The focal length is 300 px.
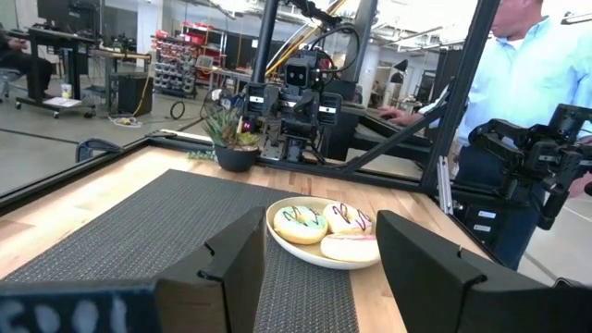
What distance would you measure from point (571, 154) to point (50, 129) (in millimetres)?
3474

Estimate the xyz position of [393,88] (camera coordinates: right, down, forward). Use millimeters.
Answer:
(1092, -934, 3438)

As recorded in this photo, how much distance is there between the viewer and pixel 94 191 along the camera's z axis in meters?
0.440

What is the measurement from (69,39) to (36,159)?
170.3 centimetres

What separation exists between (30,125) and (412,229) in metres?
3.580

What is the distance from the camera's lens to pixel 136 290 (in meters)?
0.035

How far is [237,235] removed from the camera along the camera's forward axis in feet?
0.262

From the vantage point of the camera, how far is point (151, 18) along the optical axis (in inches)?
144.41

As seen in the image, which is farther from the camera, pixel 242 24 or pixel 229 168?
pixel 242 24

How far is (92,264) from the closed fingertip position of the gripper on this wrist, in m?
0.310

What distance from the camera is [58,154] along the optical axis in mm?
2237

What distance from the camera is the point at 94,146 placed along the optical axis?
57.3cm

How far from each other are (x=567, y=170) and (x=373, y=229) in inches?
17.57

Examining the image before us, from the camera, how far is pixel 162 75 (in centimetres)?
380.1

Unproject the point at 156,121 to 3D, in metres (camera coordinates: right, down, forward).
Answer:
(-1.623, -0.547, 3.410)

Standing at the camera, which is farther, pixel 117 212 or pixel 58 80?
pixel 58 80

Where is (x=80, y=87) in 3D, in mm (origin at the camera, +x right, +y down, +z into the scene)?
(-2532, -954, 3444)

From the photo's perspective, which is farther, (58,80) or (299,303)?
(58,80)

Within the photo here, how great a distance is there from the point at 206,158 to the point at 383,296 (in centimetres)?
47.0

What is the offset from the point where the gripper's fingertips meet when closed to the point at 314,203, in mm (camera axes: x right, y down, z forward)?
(15, 37, 381)

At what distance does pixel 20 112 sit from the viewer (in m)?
2.924

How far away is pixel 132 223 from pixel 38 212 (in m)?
0.112

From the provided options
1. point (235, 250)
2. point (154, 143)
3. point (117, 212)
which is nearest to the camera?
point (235, 250)

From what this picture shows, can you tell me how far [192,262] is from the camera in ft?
0.214

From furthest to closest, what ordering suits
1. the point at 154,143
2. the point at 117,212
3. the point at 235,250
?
1. the point at 154,143
2. the point at 117,212
3. the point at 235,250

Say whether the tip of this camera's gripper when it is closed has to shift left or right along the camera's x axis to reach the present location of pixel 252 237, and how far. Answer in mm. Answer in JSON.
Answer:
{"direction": "left", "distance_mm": 22}

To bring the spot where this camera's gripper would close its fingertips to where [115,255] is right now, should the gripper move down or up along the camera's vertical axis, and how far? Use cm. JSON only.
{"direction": "down", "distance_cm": 7.5}
